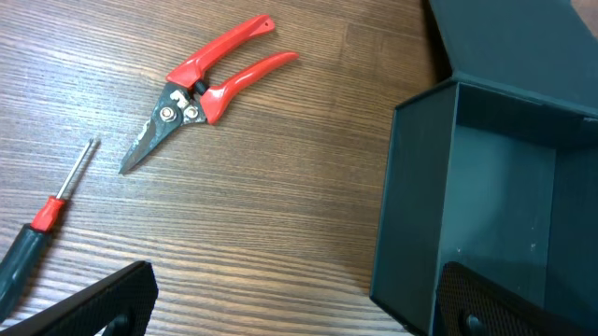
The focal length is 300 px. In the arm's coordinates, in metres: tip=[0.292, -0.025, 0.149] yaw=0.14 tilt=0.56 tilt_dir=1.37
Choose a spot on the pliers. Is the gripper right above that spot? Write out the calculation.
Pliers: at (179, 111)
Spot straight below the gripper: (258, 221)
Offset right in the image ≈ -0.064 m
Offset up in the image ≈ 0.087 m
Image right, in the arm's axes = (cos(yaw), sin(yaw)) = (cos(0.14), sin(0.14)) = (0.990, 0.140)
Image up, in the arm's axes = (-sin(yaw), cos(yaw)) = (-0.140, 0.990)
Move = offset right × image right + offset up × image up = -0.064 × (0.990, 0.140) + 0.087 × (-0.140, 0.990) = (-0.076, 0.077) m
Target = tip + move = (0.292, -0.025) + (-0.076, 0.077) = (0.216, 0.052) m
Length of the move = √((-0.076)² + 0.077²) = 0.108 m
Lined up (within 0.02 m)? 0.108 ≥ 0.02, so no
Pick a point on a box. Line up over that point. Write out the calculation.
Box: at (491, 199)
Spot straight below the gripper: (258, 221)
Offset right in the image ≈ 0.233 m
Offset up in the image ≈ 0.018 m
Image right, in the arm's axes = (cos(yaw), sin(yaw)) = (cos(0.14), sin(0.14)) = (0.990, 0.140)
Image up, in the arm's axes = (-sin(yaw), cos(yaw)) = (-0.140, 0.990)
Move = offset right × image right + offset up × image up = 0.233 × (0.990, 0.140) + 0.018 × (-0.140, 0.990) = (0.228, 0.050) m
Target = tip + move = (0.292, -0.025) + (0.228, 0.050) = (0.520, 0.025) m
Length of the move = √(0.228² + 0.050²) = 0.233 m
Lined up before the move (within 0.02 m)? 0.233 ≥ 0.02, so no
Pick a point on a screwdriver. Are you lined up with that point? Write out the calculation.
Screwdriver: at (30, 243)
Spot straight below the gripper: (258, 221)
Offset right in the image ≈ -0.159 m
Offset up in the image ≈ -0.012 m
Image right, in the arm's axes = (cos(yaw), sin(yaw)) = (cos(0.14), sin(0.14)) = (0.990, 0.140)
Image up, in the arm's axes = (-sin(yaw), cos(yaw)) = (-0.140, 0.990)
Move = offset right × image right + offset up × image up = -0.159 × (0.990, 0.140) + (-0.012) × (-0.140, 0.990) = (-0.156, -0.034) m
Target = tip + move = (0.292, -0.025) + (-0.156, -0.034) = (0.136, -0.059) m
Length of the move = √((-0.156)² + (-0.034)²) = 0.160 m
Lined up (within 0.02 m)? 0.160 ≥ 0.02, so no
